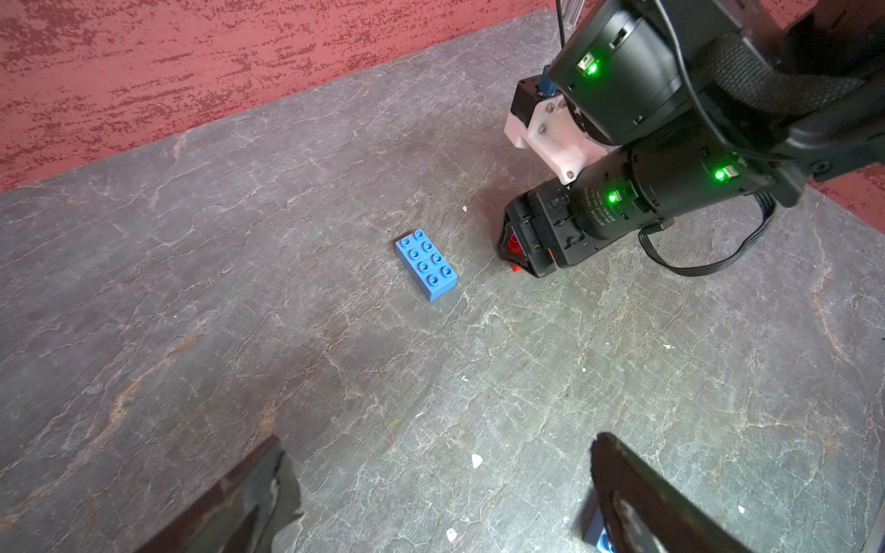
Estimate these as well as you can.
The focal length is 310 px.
How far left/right must the TCP travel to sit in line with the blue brick?
1.3 cm left
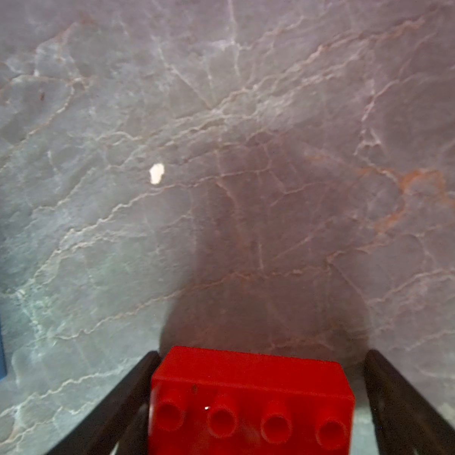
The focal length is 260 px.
How far left/right must the TCP travel to sit in line with the red lego brick at [251, 397]?
0.3 cm left
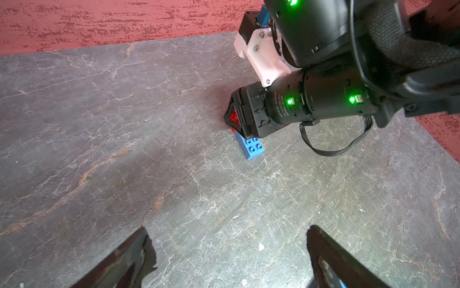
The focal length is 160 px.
How far left/right must the TCP travel to sit in line with the blue brick at [251, 148]?
4.2 cm right
